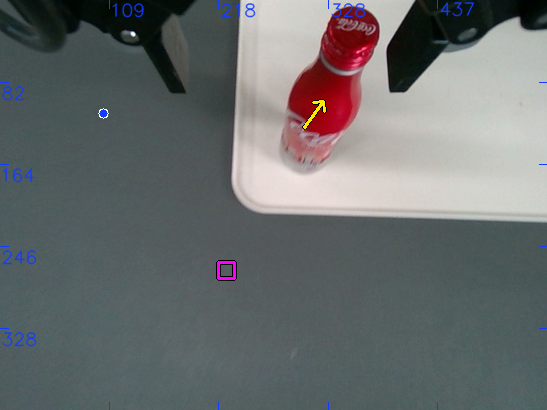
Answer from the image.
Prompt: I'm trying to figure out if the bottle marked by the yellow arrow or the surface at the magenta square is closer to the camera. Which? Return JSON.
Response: {"value": "bottle marked by the yellow arrow"}

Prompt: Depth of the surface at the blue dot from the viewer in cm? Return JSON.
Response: {"value_cm": 35.0}

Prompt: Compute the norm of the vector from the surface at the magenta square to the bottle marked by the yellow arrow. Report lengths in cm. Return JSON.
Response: {"value_cm": 18.8}

